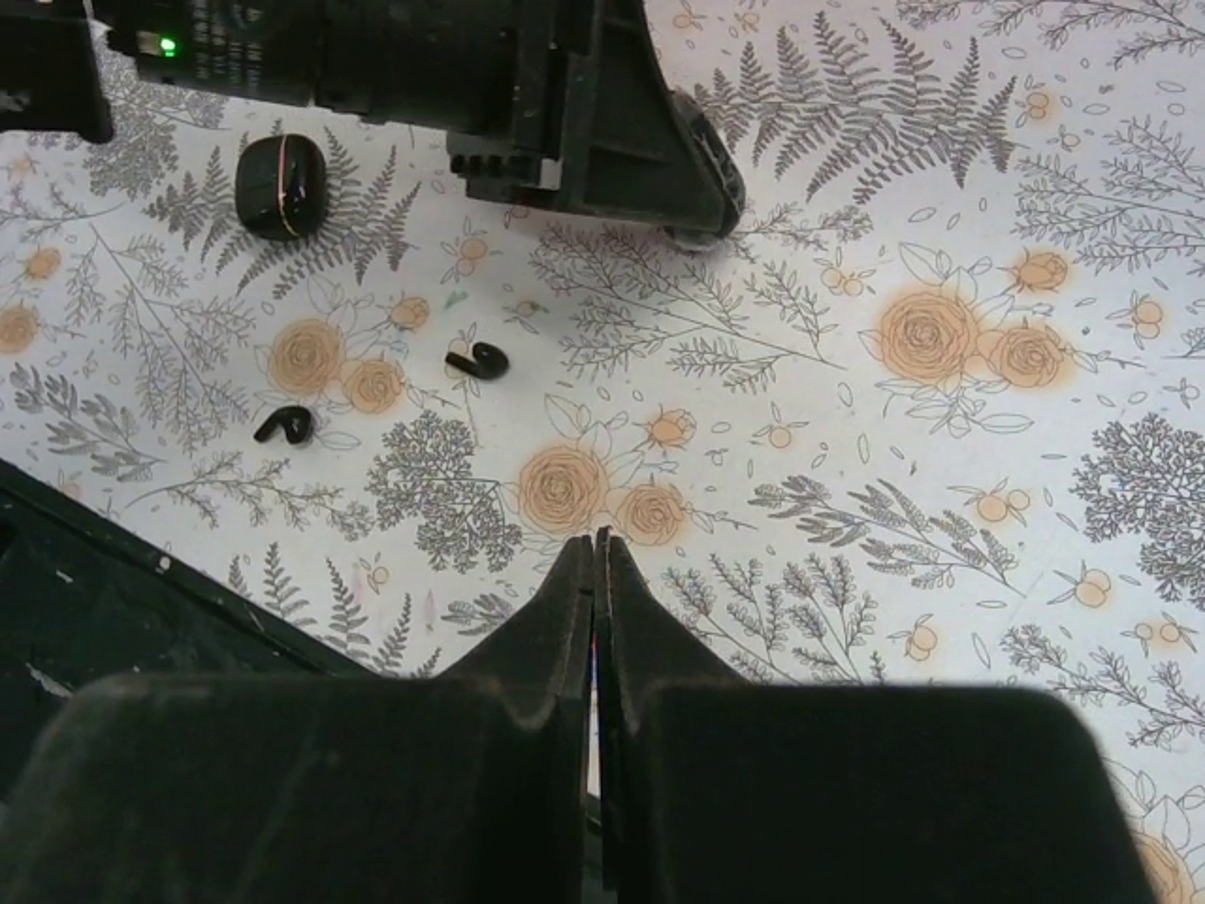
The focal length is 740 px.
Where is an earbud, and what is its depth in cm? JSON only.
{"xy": [294, 419], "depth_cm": 34.4}
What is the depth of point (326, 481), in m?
0.348
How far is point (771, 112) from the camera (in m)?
0.352
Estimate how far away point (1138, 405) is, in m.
0.298
